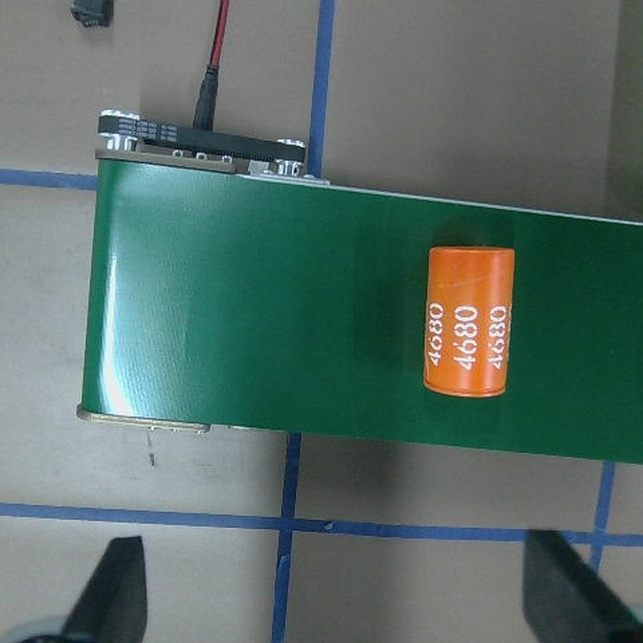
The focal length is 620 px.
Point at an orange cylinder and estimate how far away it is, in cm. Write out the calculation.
Pixel: (469, 294)
Endpoints: (463, 395), (472, 248)
Apparent span = √((472 − 463)² + (395 − 248)²) = 147 px
Actual span ≈ 7.7 cm
Depth = focal length × actual span ÷ apparent span = 620 × 7.7 ÷ 147 = 32.5 cm
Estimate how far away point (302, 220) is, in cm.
36.1
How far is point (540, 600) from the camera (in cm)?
13.5
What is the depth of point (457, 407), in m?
0.379
